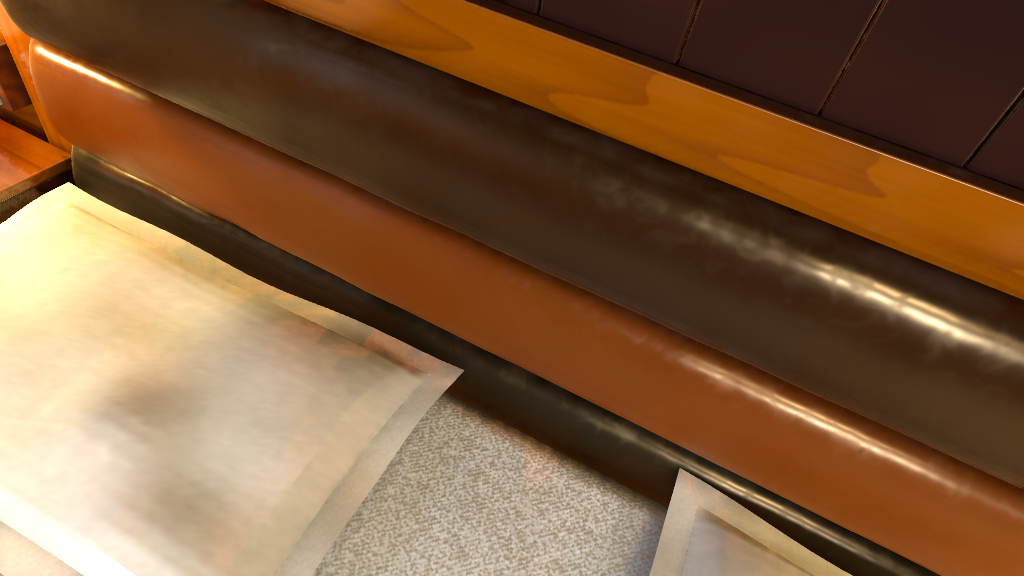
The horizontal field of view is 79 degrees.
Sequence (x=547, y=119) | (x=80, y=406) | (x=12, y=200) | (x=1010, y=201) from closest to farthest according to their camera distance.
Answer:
(x=1010, y=201) < (x=547, y=119) < (x=80, y=406) < (x=12, y=200)

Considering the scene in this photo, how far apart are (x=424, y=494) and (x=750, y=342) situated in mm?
439

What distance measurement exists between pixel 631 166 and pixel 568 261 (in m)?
0.130

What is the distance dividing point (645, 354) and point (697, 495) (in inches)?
8.55

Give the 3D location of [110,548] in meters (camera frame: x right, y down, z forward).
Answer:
(-0.391, 0.254, 0.606)

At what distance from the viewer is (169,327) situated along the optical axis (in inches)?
31.06

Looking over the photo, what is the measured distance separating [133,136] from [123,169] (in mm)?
126

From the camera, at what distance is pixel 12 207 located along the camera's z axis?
3.495ft

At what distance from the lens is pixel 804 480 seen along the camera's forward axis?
724 mm

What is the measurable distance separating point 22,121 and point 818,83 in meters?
1.364

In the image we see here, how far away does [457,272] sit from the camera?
78.8 cm

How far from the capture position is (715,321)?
647mm

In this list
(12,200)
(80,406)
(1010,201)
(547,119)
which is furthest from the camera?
(12,200)

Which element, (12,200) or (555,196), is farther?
(12,200)

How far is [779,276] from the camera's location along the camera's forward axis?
586 mm

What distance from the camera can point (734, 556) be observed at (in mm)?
724

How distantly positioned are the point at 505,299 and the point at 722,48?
0.377 meters

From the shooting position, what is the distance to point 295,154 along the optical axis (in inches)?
31.43

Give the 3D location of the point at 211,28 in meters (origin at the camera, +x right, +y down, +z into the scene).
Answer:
(-0.352, -0.304, 0.728)

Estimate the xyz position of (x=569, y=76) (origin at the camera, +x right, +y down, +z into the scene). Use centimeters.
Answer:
(5.6, -20.7, 60.9)

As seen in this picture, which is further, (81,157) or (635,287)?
(81,157)

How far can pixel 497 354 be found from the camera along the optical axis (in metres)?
0.859

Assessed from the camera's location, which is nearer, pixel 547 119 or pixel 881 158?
pixel 881 158
